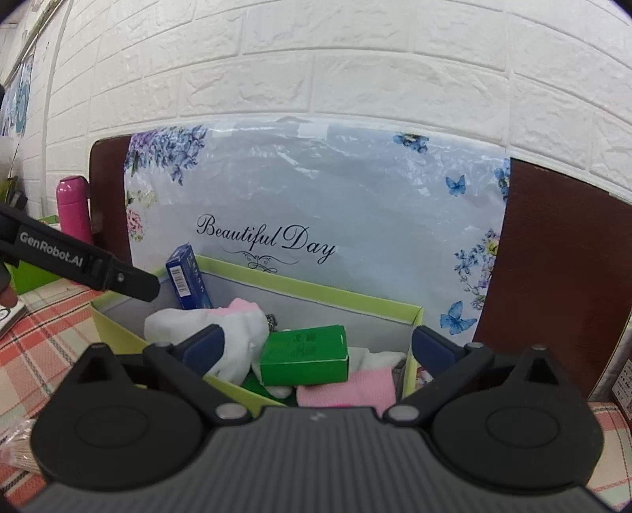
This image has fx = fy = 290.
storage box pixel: (x=343, y=293)
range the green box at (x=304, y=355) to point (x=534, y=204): 238 millimetres
